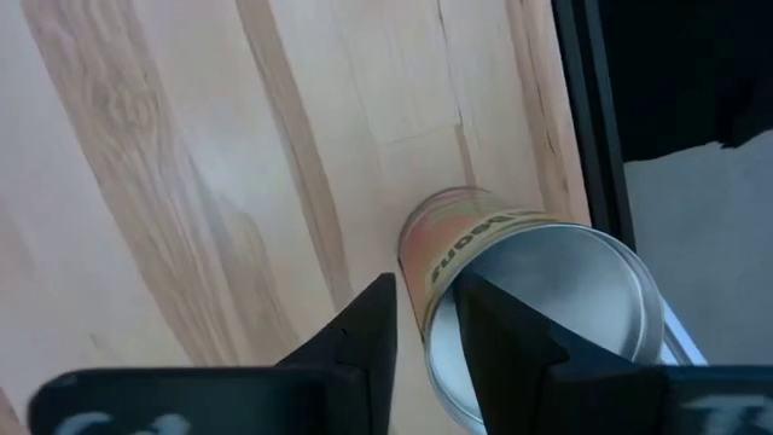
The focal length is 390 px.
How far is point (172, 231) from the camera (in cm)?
19.6
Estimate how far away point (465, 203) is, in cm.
15.3
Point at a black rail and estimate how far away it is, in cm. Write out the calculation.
Position in the image: (593, 121)
Edges: (577, 127), (615, 121)
Span in the image = √((615 − 577)² + (127 − 121)²) = 38 px
Actual span ≈ 2.0 cm
Distance from the camera = focal length × actual span / span in the image = 390 × 2.0 / 38 = 20.5 cm
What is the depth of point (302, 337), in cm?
21.1
